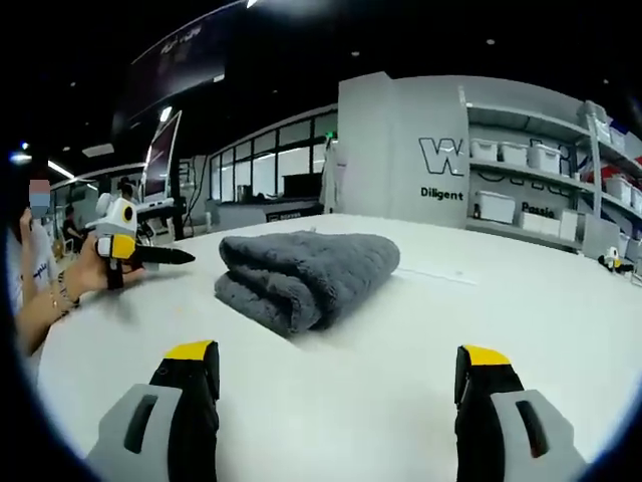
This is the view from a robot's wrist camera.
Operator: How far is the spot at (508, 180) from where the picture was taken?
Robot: approximately 1685 millimeters
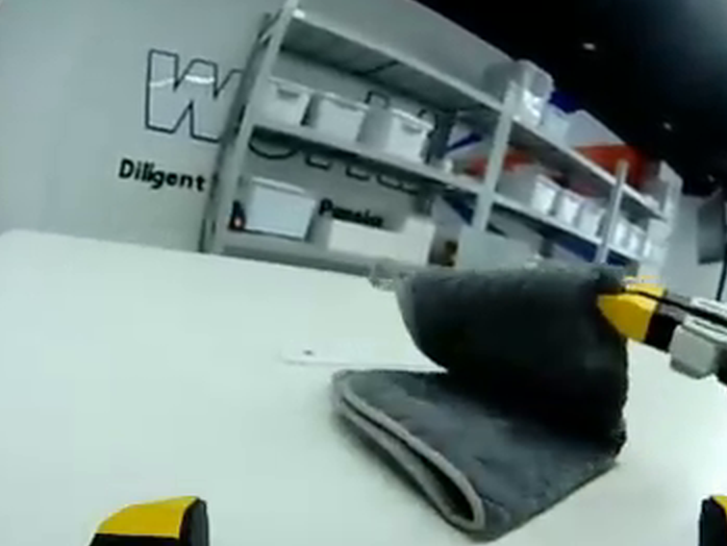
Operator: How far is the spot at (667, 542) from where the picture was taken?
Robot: approximately 174 millimeters
